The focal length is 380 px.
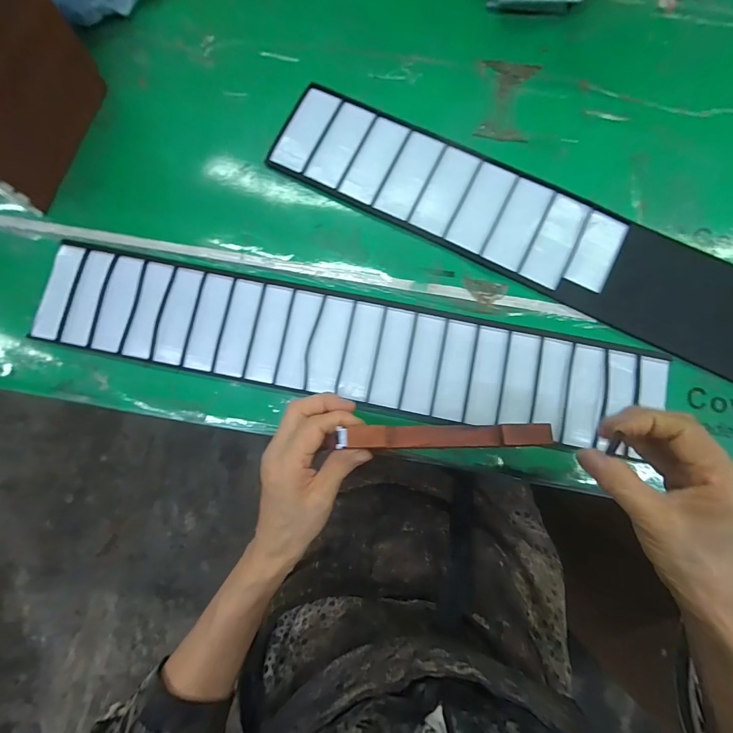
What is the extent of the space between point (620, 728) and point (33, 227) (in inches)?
56.81

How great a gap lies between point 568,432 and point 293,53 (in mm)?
457

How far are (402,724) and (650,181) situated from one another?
0.462 m

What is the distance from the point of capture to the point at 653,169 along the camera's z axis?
360 mm

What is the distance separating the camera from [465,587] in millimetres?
368

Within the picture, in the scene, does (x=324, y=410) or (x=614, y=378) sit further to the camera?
(x=614, y=378)

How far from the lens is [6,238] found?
1.188 feet

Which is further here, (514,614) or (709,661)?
(514,614)

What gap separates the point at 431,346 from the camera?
1.110ft

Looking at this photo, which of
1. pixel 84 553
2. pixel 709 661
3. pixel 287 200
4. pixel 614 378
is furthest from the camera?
pixel 84 553

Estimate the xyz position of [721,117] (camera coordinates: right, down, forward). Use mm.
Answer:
(347, -244, 368)

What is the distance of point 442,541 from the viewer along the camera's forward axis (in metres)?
0.382

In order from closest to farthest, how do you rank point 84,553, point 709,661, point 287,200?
point 709,661
point 287,200
point 84,553

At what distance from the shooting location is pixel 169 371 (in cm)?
33.8

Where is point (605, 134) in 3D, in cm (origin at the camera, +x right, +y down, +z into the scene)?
(23.1, -22.4, 36.4)

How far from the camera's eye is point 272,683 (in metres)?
0.335

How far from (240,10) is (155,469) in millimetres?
981

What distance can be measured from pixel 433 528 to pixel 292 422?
0.708 feet

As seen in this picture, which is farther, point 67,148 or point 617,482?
point 67,148

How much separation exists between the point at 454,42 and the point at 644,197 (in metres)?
0.250

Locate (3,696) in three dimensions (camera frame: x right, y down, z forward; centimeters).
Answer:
(-90.5, 82.1, 93.8)

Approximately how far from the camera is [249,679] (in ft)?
1.140

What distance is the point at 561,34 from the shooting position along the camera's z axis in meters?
0.379
